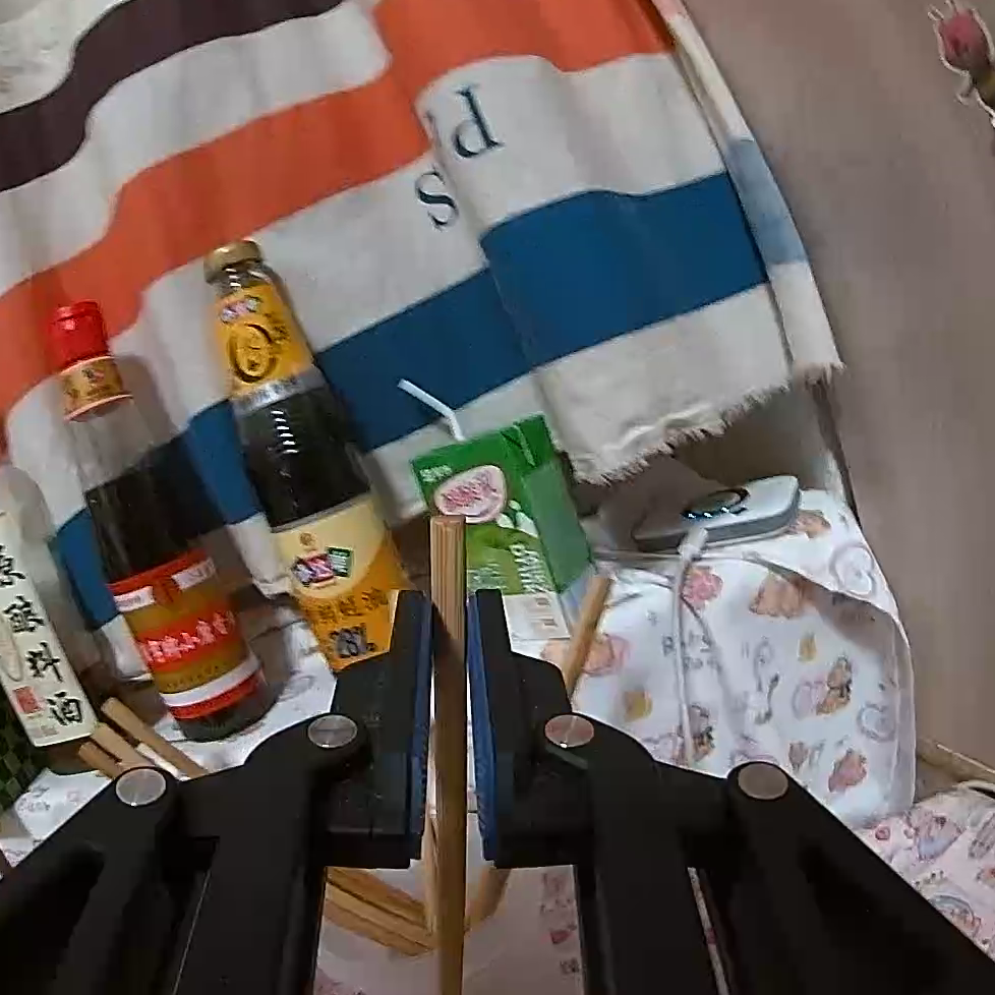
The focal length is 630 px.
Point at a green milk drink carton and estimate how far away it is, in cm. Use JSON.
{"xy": [501, 482], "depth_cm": 29.6}
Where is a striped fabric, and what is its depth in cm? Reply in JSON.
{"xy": [60, 28], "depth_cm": 30.3}
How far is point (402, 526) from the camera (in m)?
0.362
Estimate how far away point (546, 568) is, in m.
0.291
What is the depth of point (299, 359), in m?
0.304
